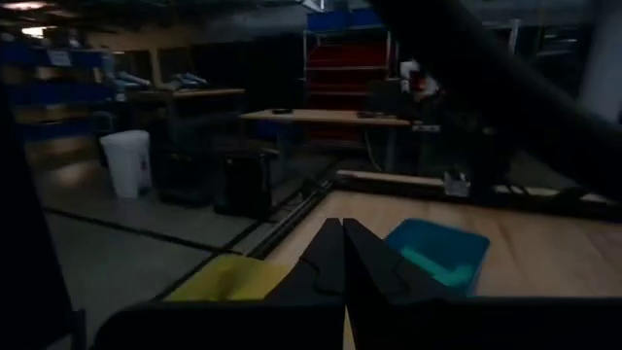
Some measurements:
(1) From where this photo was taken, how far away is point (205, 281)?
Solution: The depth is 39.0 centimetres.
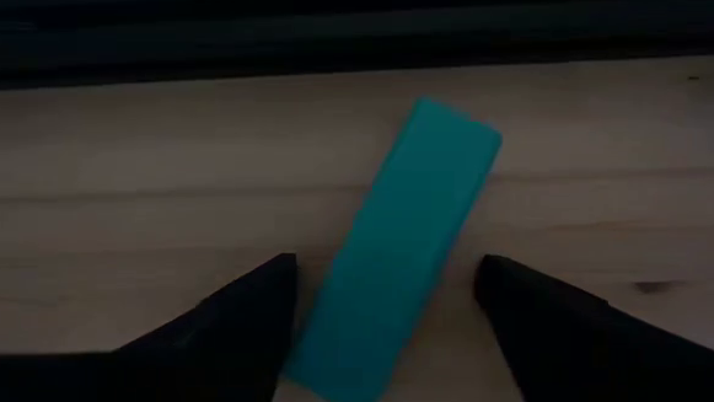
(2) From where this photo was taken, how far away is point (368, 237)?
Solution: The depth is 9.2 centimetres.
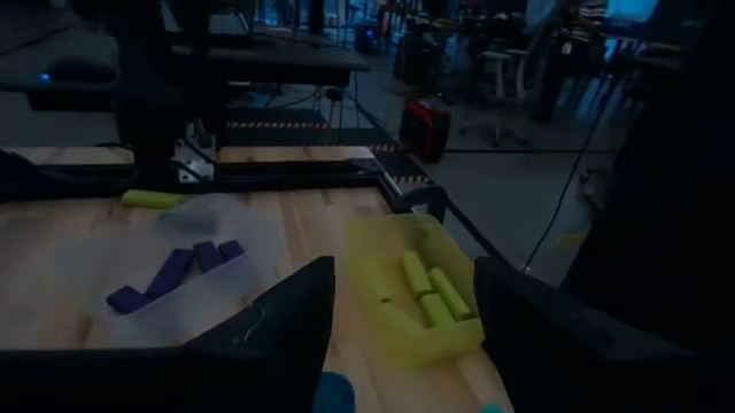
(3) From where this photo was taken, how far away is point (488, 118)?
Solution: The depth is 364.8 centimetres.
